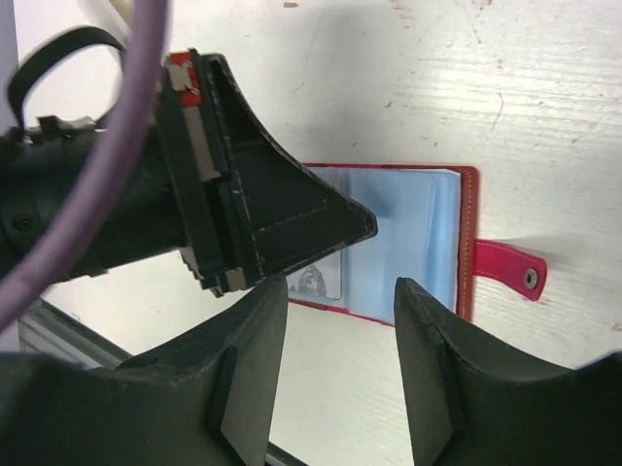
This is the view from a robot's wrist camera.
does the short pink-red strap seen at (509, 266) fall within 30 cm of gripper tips yes
